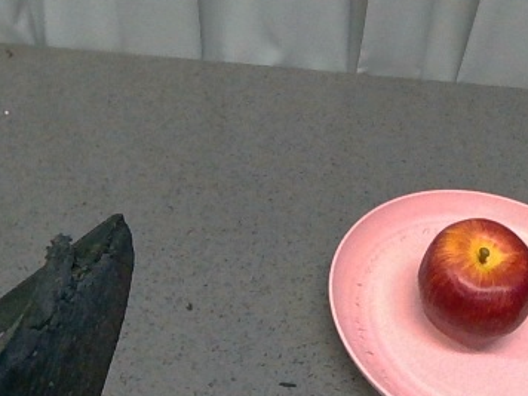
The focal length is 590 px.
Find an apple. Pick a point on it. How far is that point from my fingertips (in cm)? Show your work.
Where the fingertips would meet: at (379, 236), depth: about 10.2 cm
Apple: at (476, 269), depth: about 38.2 cm
Ahead = object depth - fingertip depth = 38.2 - 10.2 = 28.0 cm
Right of the fingertips: about 9.1 cm
Down from the fingertips: about 7.2 cm
Distance = sqrt(ahead^2 + right^2 + down^2) = sqrt(28.0^2 + 9.1^2 + 7.2^2) = 30.3 cm
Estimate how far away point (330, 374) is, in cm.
38.9
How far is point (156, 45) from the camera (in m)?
0.746
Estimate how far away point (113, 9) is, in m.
0.723
